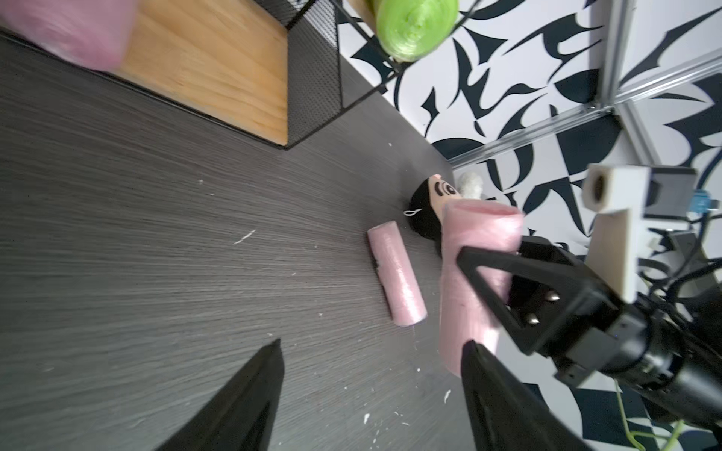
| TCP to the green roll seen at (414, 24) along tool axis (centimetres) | 12 |
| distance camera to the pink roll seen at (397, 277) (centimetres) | 35 |
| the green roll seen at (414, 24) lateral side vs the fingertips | right |
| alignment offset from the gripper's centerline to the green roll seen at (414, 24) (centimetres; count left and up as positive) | [-3, 12] |
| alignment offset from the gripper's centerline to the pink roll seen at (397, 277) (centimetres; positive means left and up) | [-4, -14] |
